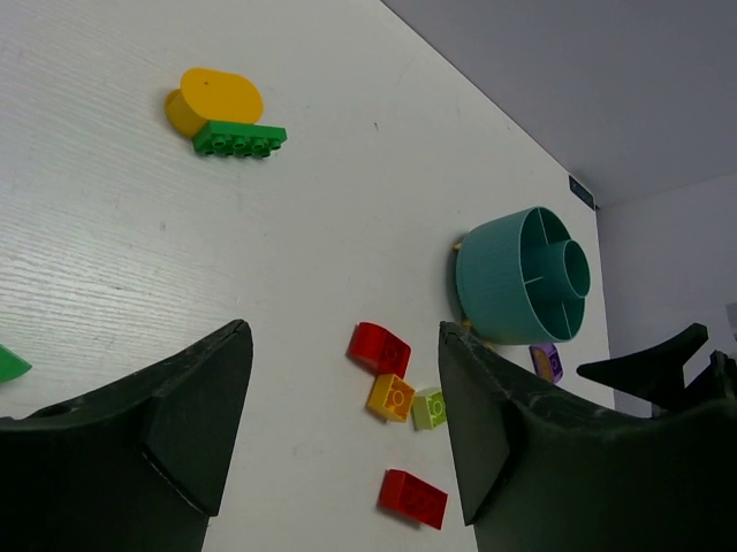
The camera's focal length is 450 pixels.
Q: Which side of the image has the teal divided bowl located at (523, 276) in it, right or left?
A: right
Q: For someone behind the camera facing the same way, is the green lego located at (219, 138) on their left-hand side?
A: yes
